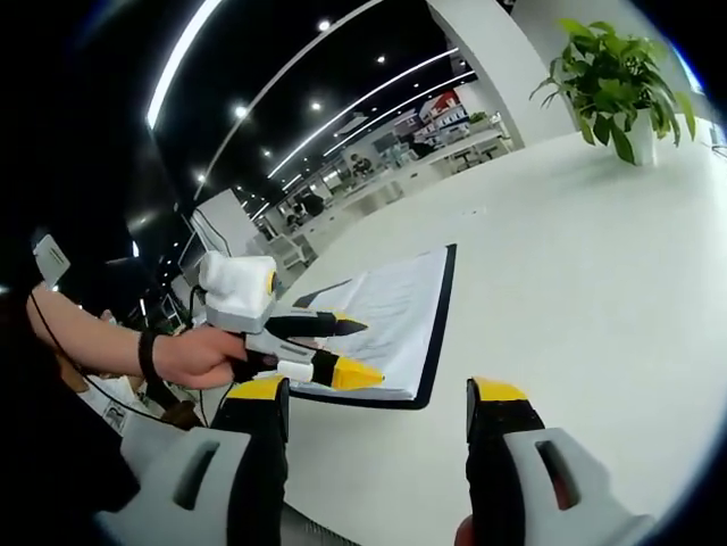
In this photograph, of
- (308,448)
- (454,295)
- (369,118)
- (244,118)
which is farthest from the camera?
(369,118)

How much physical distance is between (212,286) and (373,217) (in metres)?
0.985

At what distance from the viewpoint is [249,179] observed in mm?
4513

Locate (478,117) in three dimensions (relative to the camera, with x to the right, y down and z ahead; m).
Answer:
(2.307, -3.496, 3.995)

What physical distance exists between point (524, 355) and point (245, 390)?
21.3 cm

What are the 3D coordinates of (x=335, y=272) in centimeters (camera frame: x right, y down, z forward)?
(-11.1, -1.8, 71.2)

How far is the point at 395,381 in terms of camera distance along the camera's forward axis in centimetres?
22.8

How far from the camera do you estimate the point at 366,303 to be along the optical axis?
0.413 m

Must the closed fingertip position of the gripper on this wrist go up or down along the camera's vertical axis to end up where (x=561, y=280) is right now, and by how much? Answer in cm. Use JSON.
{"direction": "up", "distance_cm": 6.0}

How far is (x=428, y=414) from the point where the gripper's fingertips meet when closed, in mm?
98

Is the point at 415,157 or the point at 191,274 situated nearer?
the point at 191,274

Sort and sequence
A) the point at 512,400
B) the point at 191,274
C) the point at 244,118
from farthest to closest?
the point at 244,118 → the point at 191,274 → the point at 512,400

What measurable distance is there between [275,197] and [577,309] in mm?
5511

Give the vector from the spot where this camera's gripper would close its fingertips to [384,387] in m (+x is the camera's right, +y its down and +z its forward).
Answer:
(0.008, 0.048, 0.100)

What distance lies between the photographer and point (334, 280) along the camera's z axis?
65.3 centimetres

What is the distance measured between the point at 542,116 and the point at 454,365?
2.862 metres

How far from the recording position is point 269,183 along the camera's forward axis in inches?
185.61

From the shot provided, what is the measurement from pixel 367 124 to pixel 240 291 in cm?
599.3

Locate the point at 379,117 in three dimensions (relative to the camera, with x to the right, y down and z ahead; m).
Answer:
(0.172, -3.817, 4.791)

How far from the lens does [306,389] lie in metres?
0.300

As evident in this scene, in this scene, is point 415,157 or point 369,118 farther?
point 369,118

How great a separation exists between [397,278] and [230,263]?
11.77 inches

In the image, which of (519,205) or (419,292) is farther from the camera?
(519,205)

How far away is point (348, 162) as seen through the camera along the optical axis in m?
5.134

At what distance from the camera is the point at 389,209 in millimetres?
1075

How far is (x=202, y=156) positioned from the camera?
9.233ft

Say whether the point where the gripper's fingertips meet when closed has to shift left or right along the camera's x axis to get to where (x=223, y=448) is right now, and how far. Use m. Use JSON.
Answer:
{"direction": "left", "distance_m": 0.045}
